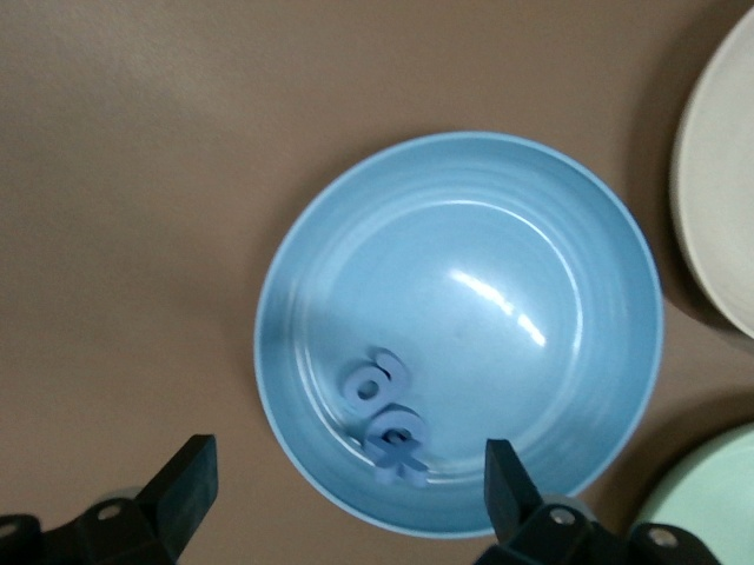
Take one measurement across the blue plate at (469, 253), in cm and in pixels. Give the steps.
True span: about 19.7 cm
Edge pixels: (268, 419), (645, 244)
Span in the image = sqrt((645 - 268)^2 + (419 - 244)^2) = 416 px
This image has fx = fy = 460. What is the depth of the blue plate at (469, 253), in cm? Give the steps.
Depth = focal length * true span / span in the image = 460 * 19.7 / 416 = 21.8 cm
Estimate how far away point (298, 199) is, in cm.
22.3
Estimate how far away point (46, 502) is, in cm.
22.9
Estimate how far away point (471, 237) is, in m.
0.232
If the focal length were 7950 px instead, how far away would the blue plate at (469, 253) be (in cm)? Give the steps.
Depth = focal length * true span / span in the image = 7950 * 19.7 / 416 = 376.5 cm
